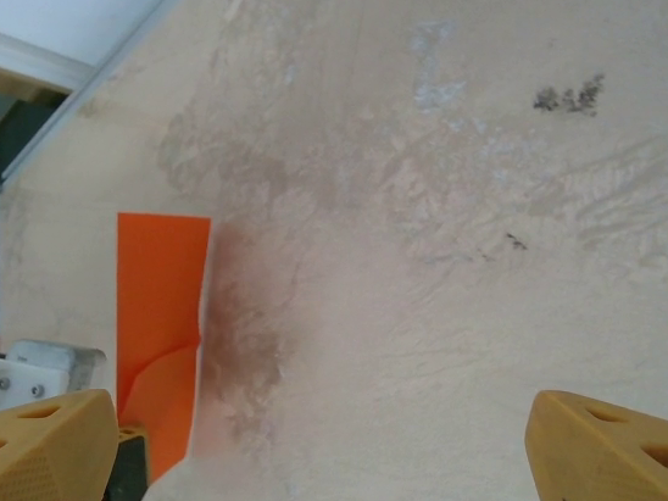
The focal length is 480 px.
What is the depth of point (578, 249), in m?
0.225
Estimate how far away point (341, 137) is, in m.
0.322
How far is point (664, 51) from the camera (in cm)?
21.0
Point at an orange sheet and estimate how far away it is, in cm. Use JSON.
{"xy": [162, 249], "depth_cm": 33.5}
